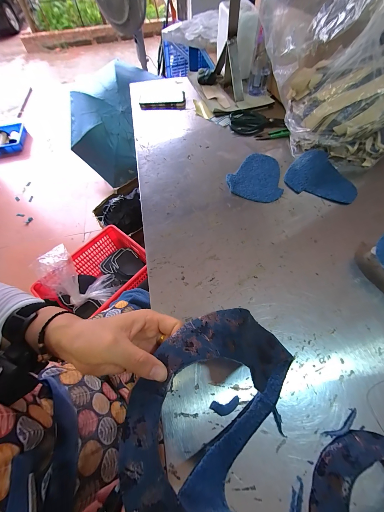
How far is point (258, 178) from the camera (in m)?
0.486
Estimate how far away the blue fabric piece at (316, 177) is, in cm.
46.8
